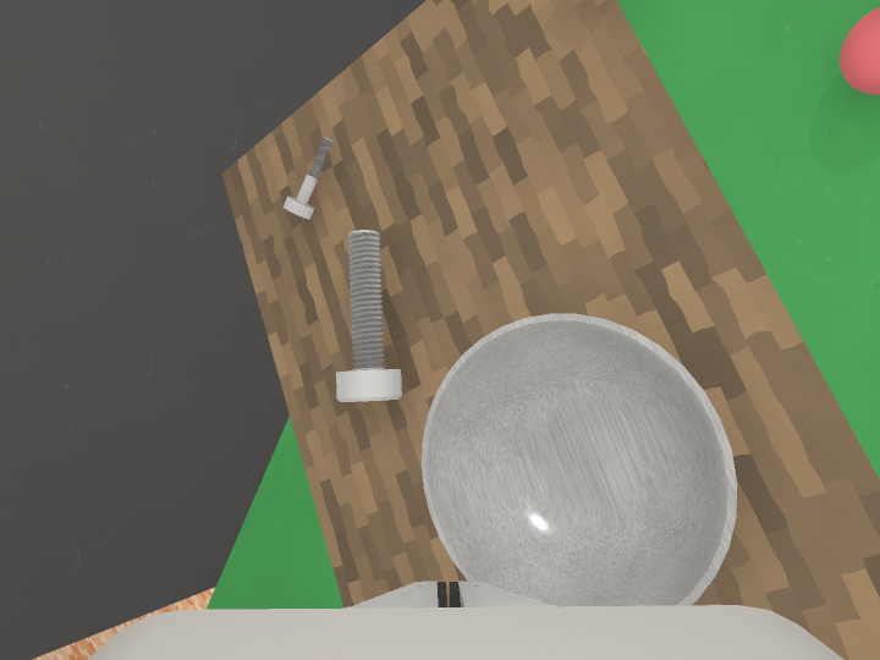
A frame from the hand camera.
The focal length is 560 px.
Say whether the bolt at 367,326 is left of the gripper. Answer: yep
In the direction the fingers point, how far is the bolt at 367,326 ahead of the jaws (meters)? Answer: 0.204 m
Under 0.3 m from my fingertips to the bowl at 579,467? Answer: yep
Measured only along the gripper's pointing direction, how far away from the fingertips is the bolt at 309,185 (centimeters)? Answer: 24.8 cm
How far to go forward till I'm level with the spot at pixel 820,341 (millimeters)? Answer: 111 mm
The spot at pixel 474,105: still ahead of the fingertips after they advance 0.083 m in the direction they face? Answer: yep
